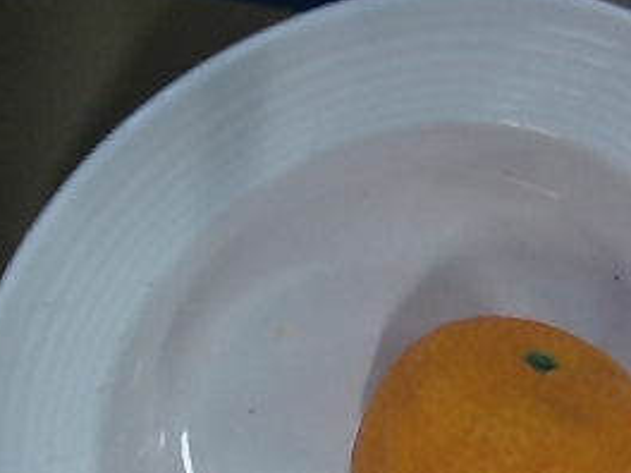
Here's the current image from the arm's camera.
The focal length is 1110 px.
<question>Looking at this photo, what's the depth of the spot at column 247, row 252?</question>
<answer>26.6 cm</answer>
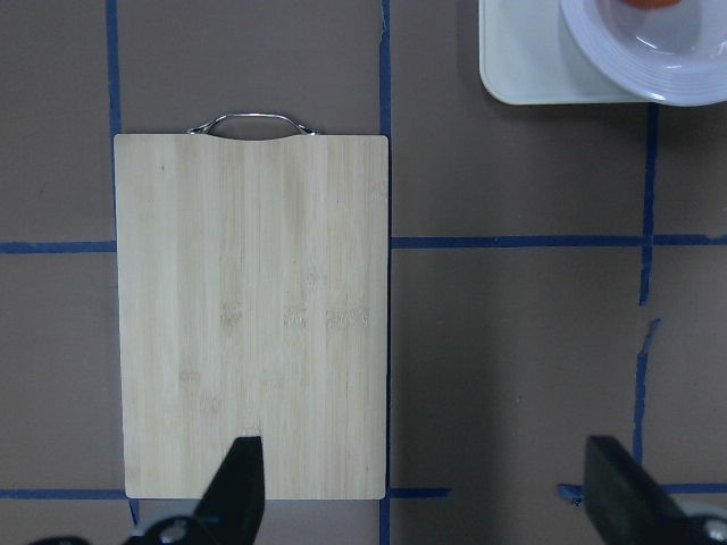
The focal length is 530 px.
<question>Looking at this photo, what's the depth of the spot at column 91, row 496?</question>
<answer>51.0 cm</answer>
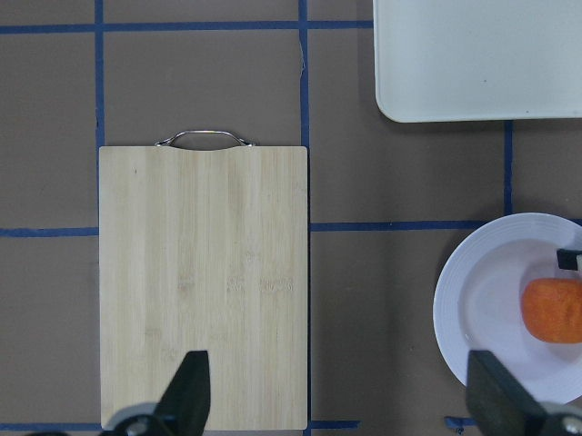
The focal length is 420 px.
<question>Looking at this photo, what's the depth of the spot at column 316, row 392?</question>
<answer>51.0 cm</answer>
